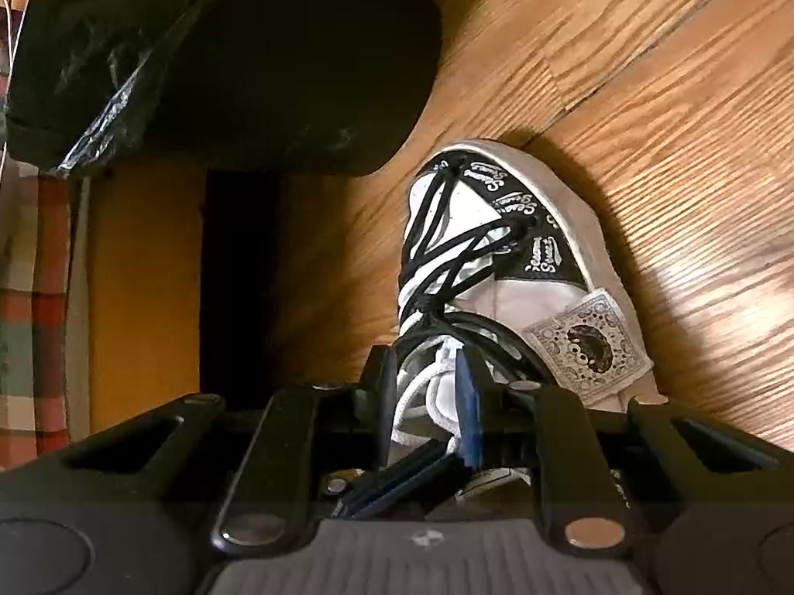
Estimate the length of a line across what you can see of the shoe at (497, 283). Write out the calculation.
True size: about 10.8 cm
Opposite edges: (398, 301), (611, 263)
Size in pixels = sqrt((611 - 398)^2 + (301 - 263)^2) = 216 px
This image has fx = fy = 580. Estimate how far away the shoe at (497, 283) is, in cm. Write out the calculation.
Depth = focal length * true size / size in pixels = 580 * 10.8 / 216 = 29.0 cm
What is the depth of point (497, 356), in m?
0.214
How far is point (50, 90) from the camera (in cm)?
28.2
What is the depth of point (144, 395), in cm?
45.6
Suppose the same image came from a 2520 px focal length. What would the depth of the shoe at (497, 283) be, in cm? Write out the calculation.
Depth = focal length * true size / size in pixels = 2520 * 10.8 / 216 = 126.0 cm
